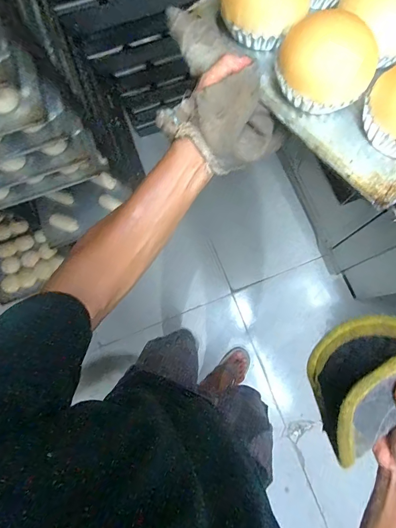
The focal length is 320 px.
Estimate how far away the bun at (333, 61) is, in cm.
32.3
